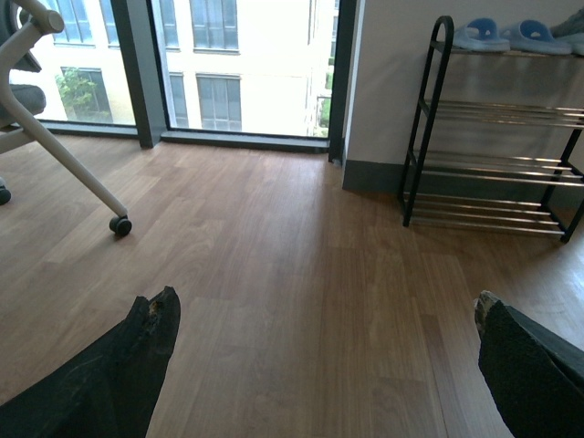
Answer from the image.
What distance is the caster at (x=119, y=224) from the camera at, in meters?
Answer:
Roughly 1.014m from the viewpoint.
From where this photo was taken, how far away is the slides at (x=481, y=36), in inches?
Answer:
I'd say 35.3in.
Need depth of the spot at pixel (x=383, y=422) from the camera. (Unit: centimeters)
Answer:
It's 61.4cm away.
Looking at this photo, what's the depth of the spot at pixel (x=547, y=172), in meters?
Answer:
1.160m or so.
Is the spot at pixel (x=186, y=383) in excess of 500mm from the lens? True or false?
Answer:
True.
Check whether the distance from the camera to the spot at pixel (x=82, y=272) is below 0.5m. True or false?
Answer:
False.
